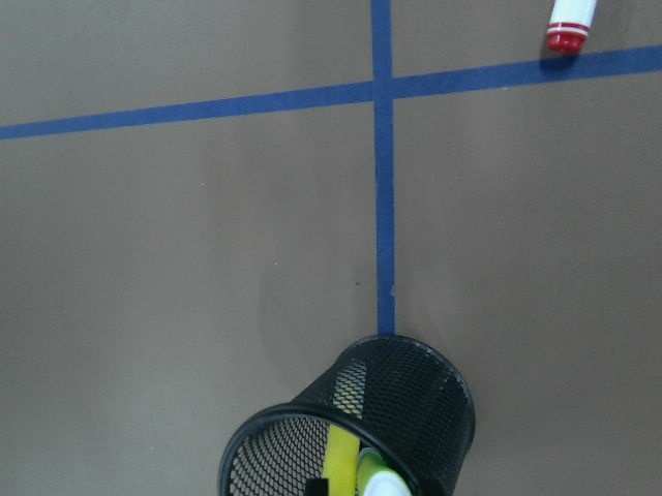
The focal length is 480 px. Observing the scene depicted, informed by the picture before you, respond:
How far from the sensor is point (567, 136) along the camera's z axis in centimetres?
20.7

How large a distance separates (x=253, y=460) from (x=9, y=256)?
0.979ft

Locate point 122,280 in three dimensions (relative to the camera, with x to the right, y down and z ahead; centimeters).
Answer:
(-14.5, 2.4, 33.1)

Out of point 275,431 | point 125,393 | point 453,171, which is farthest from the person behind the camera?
point 125,393

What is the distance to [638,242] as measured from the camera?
20.1 cm

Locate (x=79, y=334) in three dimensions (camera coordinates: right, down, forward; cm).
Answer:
(-19.0, 6.6, 35.9)

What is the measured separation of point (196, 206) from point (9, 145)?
18.1 centimetres

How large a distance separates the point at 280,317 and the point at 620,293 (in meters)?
0.174

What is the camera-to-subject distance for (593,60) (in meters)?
0.199

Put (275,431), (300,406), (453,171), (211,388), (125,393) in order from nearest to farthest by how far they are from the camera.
1. (300,406)
2. (275,431)
3. (453,171)
4. (211,388)
5. (125,393)

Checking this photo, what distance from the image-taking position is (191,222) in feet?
0.981

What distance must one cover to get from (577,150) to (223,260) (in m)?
0.200

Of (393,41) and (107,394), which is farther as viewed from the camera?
(107,394)

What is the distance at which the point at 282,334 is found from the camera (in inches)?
11.13

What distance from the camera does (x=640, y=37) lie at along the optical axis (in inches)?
7.52

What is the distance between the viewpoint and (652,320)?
20.3 cm

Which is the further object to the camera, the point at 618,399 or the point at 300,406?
the point at 618,399

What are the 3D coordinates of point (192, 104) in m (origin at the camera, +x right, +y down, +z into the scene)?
(-0.083, -0.085, 0.286)

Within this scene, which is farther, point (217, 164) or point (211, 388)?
point (211, 388)

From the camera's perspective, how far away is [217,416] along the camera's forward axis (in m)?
0.314

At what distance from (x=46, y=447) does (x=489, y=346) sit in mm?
377

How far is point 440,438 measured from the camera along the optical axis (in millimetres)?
195

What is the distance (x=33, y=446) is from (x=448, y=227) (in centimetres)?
40.0
